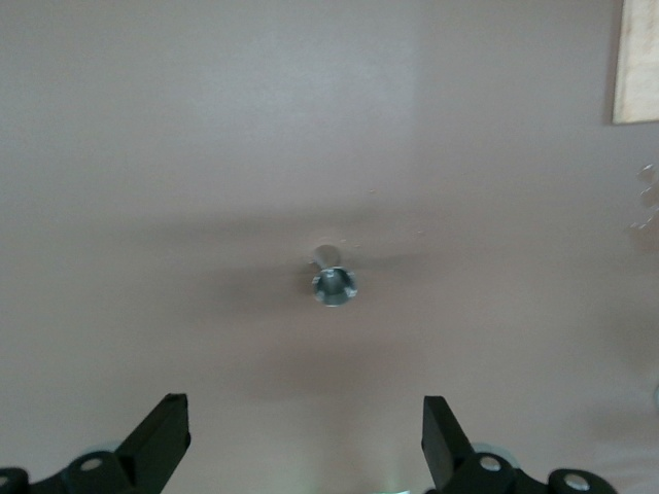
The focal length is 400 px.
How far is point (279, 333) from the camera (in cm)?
58.9
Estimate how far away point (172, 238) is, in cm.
53.5
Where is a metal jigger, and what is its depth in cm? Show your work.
Pixel: (335, 287)
Edge pixels: (316, 275), (354, 275)
Apparent size = 354 - 316 = 38 px
Real size: about 4.7 cm
Depth = focal length * real size / apparent size = 400 * 4.7 / 38 = 49.5 cm
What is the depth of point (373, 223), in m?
0.557
